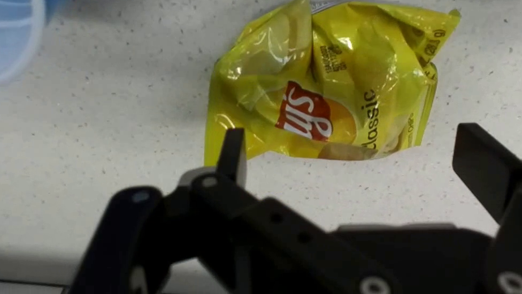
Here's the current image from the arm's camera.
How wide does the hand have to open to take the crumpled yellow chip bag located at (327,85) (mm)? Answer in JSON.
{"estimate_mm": 95}
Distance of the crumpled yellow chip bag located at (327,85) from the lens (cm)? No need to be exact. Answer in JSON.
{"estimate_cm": 23}
